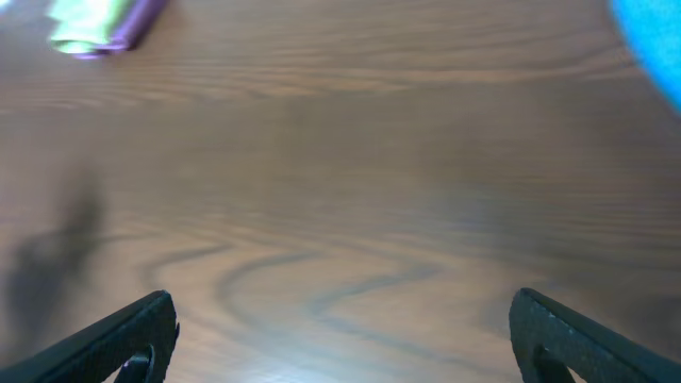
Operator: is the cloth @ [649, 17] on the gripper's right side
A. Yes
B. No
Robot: A.
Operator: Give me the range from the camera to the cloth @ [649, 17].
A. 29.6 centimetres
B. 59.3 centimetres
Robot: A.
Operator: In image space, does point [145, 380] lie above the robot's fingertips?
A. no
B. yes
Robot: A.
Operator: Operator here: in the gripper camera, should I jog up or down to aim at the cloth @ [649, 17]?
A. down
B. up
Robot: B.
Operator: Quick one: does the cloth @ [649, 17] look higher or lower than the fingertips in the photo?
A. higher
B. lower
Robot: A.
